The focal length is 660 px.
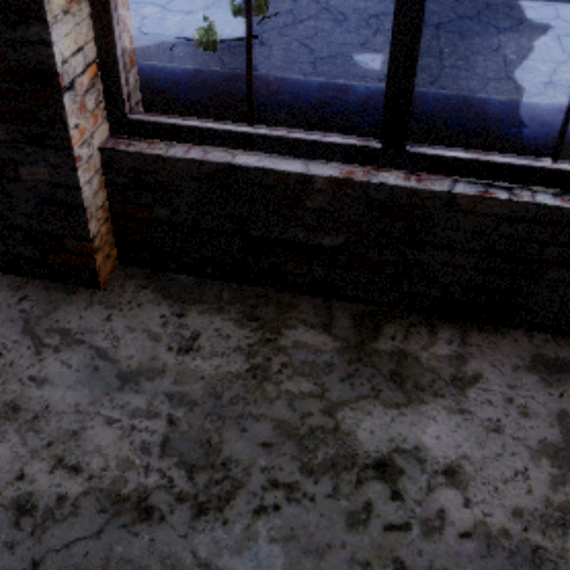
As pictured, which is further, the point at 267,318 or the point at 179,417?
the point at 267,318

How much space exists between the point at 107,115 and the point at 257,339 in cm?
122

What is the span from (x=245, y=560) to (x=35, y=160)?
177 centimetres

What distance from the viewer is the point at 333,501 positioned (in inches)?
96.7

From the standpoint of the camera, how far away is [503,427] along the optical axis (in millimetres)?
2694

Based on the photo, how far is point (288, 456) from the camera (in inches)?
102

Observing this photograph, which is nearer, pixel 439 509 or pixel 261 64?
pixel 439 509

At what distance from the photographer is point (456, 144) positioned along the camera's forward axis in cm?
459

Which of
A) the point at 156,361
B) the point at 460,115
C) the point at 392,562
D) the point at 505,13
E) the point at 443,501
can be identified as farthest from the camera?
the point at 505,13

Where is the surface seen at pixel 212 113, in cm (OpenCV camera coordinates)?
(-55, -132, 484)

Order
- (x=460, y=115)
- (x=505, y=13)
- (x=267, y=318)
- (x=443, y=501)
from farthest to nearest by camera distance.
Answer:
(x=505, y=13)
(x=460, y=115)
(x=267, y=318)
(x=443, y=501)

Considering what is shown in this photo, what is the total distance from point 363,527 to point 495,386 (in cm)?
86

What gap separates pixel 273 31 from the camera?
8895 mm

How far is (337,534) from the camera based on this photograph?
2.37 meters

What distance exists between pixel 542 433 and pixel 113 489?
5.36 ft

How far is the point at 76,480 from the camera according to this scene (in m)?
2.49

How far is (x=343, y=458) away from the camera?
2581mm

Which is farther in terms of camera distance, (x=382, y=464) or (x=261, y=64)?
(x=261, y=64)

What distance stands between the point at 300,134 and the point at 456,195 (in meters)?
0.71

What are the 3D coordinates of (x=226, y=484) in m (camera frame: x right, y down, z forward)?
(-0.21, 0.70, 2.49)

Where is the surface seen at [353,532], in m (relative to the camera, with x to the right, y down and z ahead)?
(0.23, 0.82, 2.38)

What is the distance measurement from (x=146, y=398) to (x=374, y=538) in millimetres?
1027

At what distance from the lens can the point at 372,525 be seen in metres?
2.39
